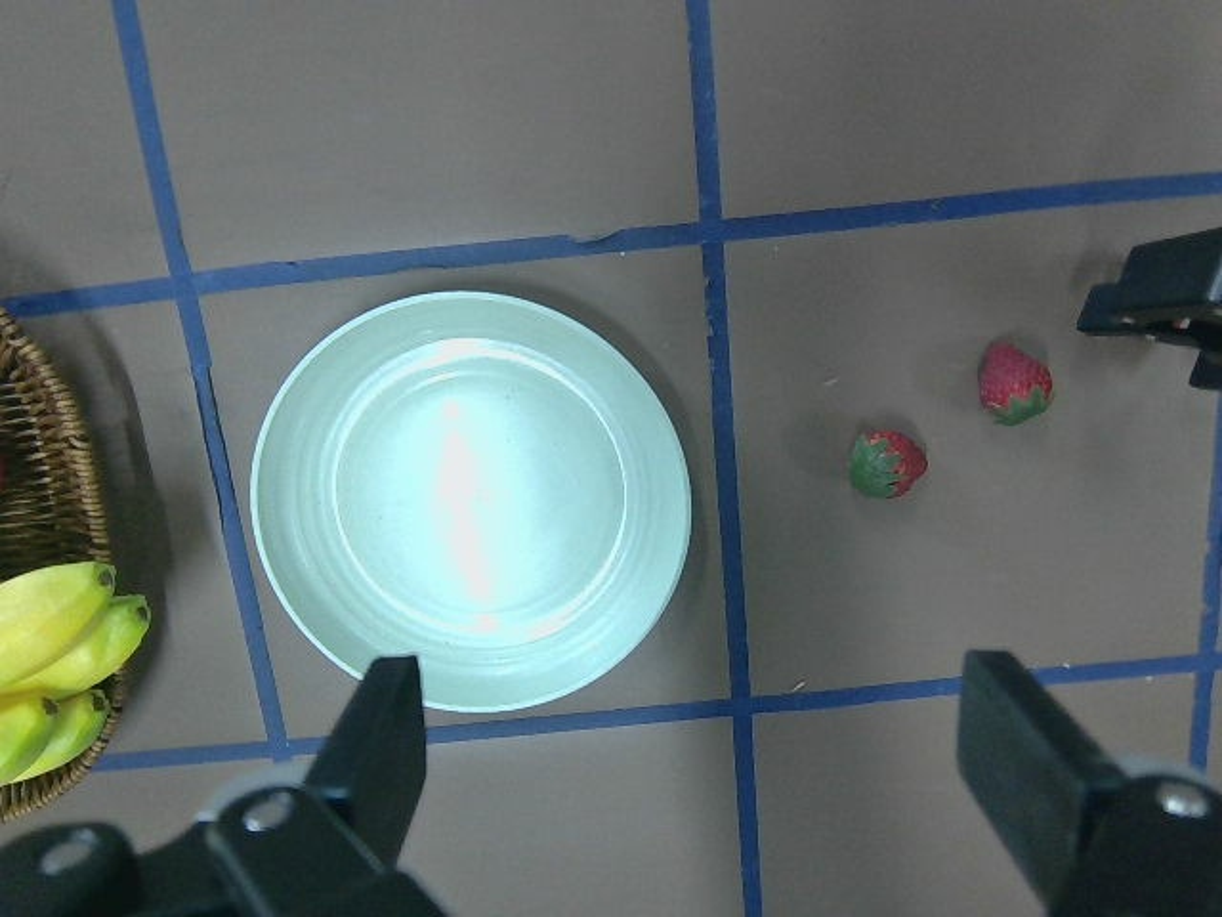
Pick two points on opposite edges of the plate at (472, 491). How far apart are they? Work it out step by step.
Real size ≈ 19.7 cm
Edges: (266, 417), (675, 582)
Apparent size = √((675 − 266)² + (582 − 417)²) = 441 px
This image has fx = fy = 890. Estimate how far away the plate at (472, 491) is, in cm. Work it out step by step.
Depth = focal length × real size / apparent size = 890 × 19.7 / 441 = 39.8 cm
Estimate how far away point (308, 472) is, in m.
0.409
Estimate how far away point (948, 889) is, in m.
0.488
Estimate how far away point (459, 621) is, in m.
0.434
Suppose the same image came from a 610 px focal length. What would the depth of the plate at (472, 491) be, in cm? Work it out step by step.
Depth = focal length × real size / apparent size = 610 × 19.7 / 441 = 27.2 cm
